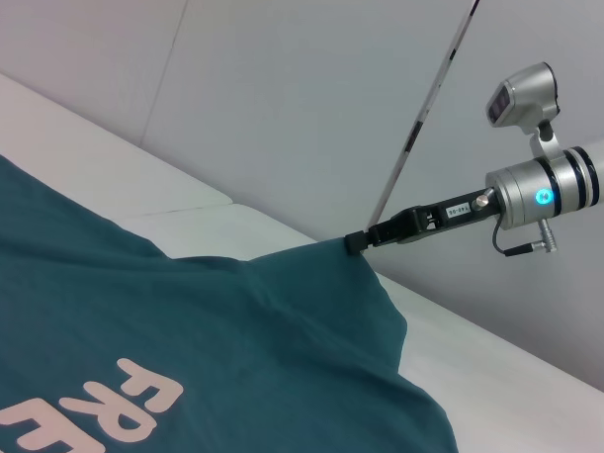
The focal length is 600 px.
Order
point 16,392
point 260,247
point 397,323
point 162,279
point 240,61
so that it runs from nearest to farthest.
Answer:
1. point 16,392
2. point 162,279
3. point 397,323
4. point 260,247
5. point 240,61

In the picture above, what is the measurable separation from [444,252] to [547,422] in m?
0.264

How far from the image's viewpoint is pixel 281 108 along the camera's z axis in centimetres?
83.6

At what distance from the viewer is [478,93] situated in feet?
2.391

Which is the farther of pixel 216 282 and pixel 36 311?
pixel 216 282

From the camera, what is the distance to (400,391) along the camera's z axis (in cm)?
45.3

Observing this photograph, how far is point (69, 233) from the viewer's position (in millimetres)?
526

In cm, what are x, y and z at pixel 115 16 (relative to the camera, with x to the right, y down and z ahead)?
(-28.4, -32.0, 92.0)

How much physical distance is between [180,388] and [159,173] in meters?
0.500

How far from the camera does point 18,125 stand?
0.779 m

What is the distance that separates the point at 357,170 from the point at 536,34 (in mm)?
264

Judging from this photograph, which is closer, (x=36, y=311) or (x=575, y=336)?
(x=36, y=311)

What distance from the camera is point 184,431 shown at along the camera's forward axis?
1.132 feet

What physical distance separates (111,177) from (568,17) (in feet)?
1.830

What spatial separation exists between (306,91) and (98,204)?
331 millimetres

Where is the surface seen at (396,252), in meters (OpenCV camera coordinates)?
(0.126, 0.035, 0.802)

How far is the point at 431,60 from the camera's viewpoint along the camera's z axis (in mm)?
746

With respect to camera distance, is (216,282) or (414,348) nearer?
(216,282)

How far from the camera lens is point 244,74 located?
851mm

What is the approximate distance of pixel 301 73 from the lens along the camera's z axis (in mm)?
817

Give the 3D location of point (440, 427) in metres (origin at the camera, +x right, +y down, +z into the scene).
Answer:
(0.100, 0.146, 0.442)

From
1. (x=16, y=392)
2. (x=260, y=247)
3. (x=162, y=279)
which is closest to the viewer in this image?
(x=16, y=392)

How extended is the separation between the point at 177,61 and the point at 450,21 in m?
0.396
